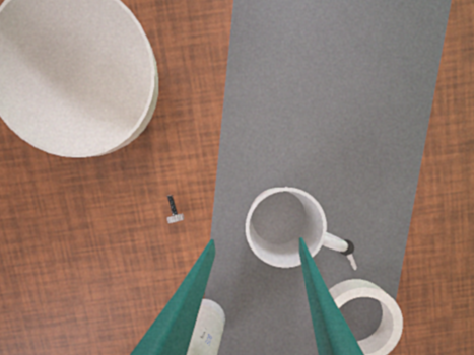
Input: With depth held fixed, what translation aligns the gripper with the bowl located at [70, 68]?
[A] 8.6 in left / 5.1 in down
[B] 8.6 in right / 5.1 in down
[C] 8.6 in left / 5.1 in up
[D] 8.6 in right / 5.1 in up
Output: C
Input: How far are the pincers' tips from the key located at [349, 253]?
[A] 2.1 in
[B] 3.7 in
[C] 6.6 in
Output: C
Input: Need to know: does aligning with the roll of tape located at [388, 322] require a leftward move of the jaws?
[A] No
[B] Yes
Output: A
